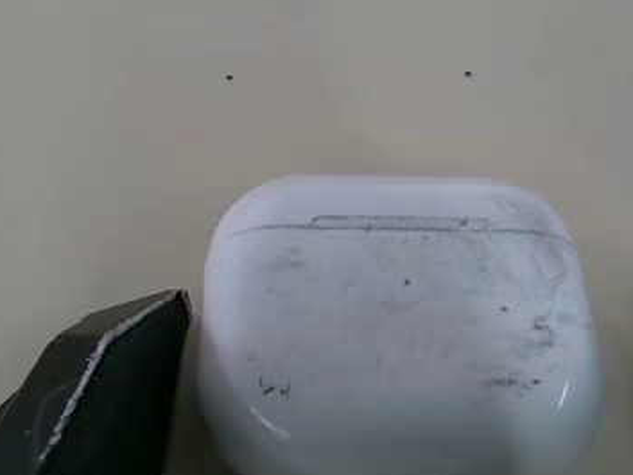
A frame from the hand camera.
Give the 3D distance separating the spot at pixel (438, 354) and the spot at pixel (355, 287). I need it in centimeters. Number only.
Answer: 1.3
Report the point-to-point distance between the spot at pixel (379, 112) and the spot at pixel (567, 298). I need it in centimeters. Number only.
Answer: 5.3
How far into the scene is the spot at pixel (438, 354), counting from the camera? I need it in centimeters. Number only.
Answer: 8.2
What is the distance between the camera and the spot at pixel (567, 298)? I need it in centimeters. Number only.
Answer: 8.7
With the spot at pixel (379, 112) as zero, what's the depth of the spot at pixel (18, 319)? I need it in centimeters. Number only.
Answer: -2.7
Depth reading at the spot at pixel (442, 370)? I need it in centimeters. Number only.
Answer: 8.1
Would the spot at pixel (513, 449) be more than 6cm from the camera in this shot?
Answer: Yep
